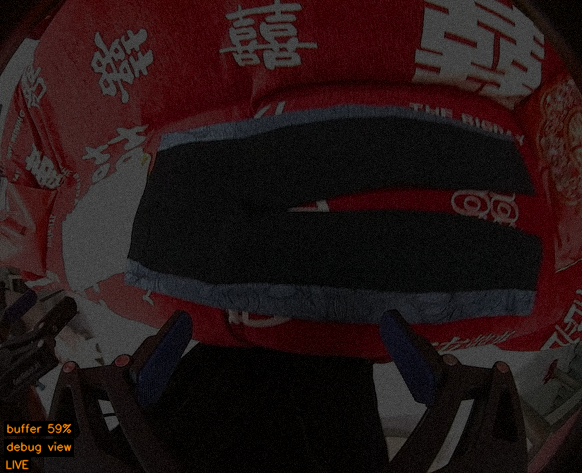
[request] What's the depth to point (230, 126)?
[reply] 0.43 meters
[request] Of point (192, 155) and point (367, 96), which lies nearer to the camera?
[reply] point (367, 96)
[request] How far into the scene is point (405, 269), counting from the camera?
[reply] 0.28 meters
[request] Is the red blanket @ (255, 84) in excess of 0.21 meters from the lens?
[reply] yes
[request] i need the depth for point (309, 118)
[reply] 0.37 meters
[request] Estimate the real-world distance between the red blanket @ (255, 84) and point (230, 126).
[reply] 0.11 meters
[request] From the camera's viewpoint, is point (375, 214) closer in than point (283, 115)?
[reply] yes
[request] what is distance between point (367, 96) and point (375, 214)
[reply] 0.26 meters
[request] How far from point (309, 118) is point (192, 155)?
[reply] 0.26 meters
